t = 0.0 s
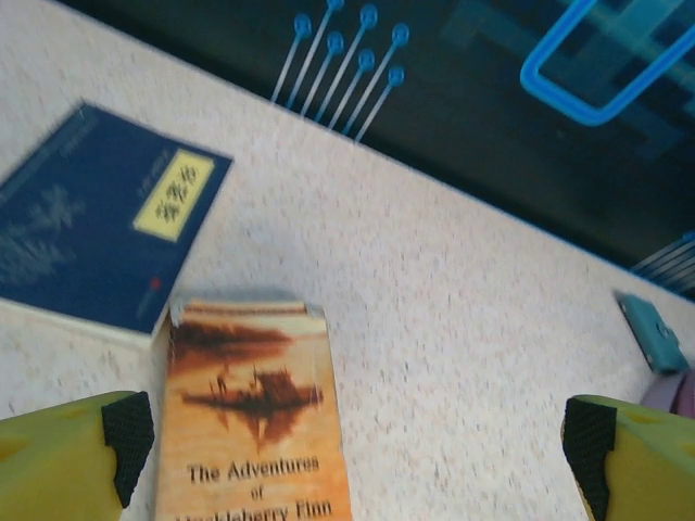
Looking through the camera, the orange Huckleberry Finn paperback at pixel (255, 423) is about 10.0 inches away.
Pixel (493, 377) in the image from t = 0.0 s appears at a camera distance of 15.6 inches.
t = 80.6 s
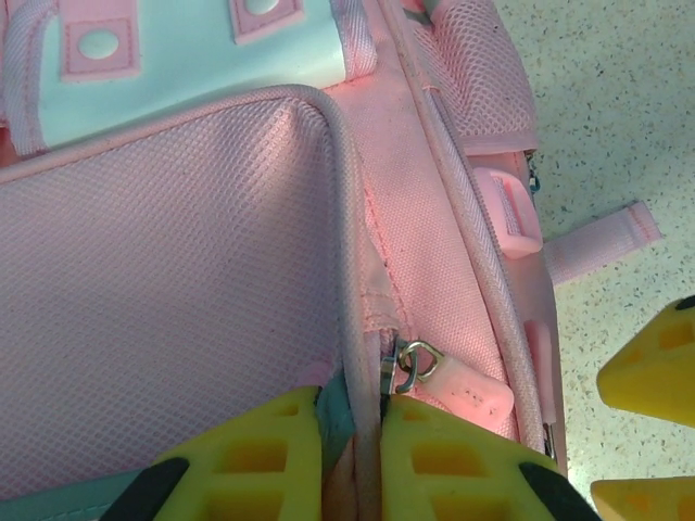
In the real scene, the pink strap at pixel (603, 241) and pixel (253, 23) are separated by 8.9 inches, point to point.
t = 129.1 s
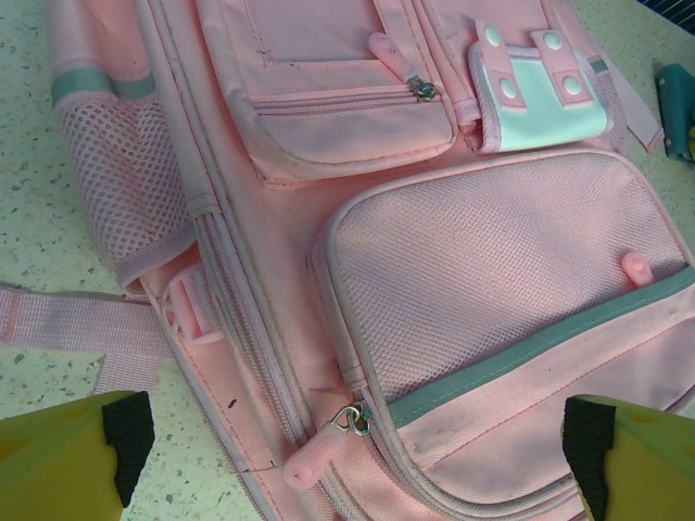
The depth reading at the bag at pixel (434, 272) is 7.4 inches.
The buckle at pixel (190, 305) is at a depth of 7.0 inches.
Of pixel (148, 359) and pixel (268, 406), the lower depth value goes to pixel (268, 406).
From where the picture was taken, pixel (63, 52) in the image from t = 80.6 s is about 5.6 inches away.
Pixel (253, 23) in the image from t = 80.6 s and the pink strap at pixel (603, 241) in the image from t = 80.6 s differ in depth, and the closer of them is pixel (253, 23) in the image from t = 80.6 s.
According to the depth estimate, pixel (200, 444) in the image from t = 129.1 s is 8.5 inches from the camera.
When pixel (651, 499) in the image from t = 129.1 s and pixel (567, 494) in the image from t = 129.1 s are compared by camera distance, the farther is pixel (567, 494) in the image from t = 129.1 s.
